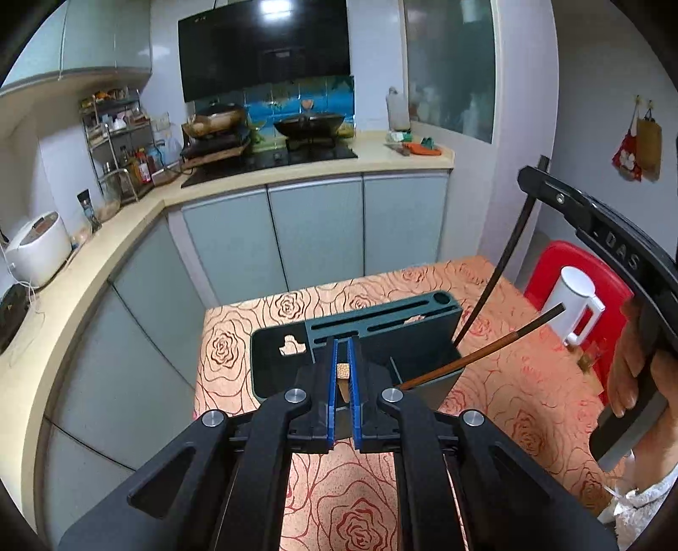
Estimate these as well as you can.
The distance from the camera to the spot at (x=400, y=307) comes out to 10.0 in.
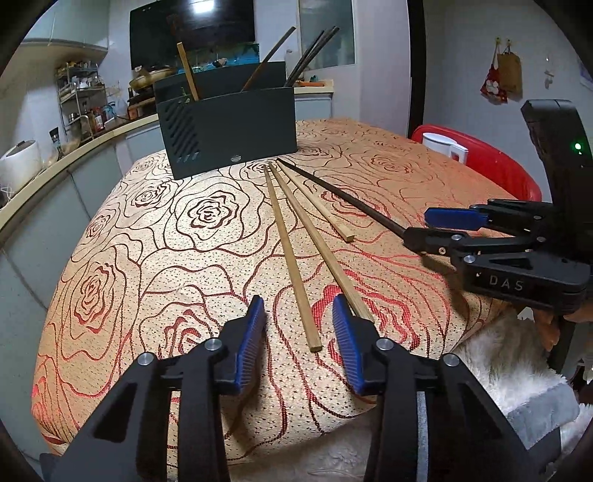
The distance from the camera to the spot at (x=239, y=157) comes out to 13.1 in.
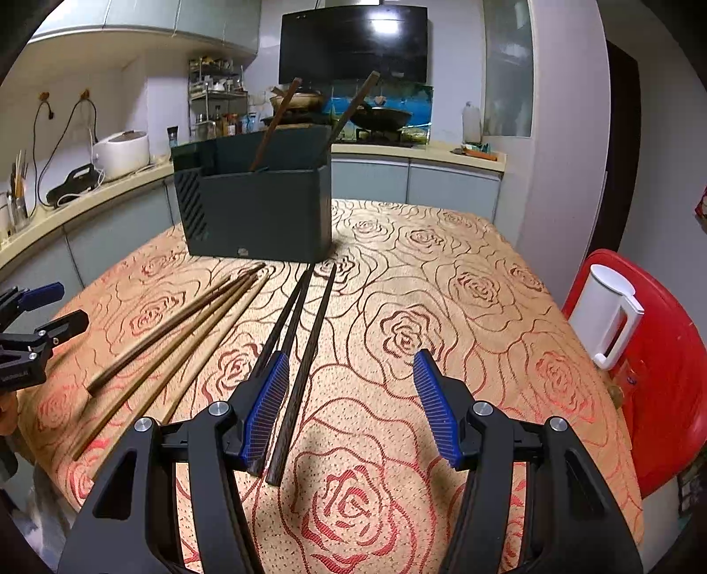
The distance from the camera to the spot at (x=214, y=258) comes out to 13.6 in.
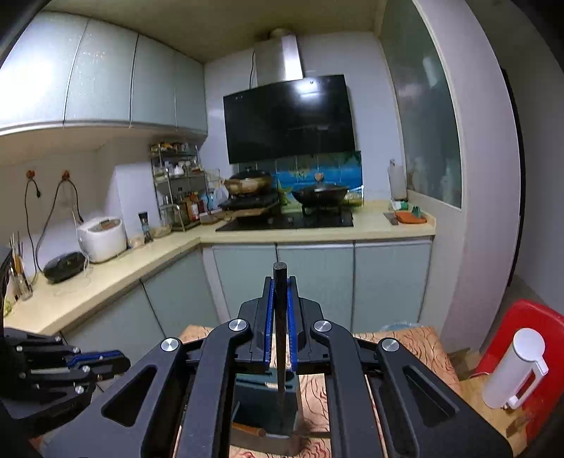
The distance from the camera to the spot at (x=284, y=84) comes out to 46.1 in.
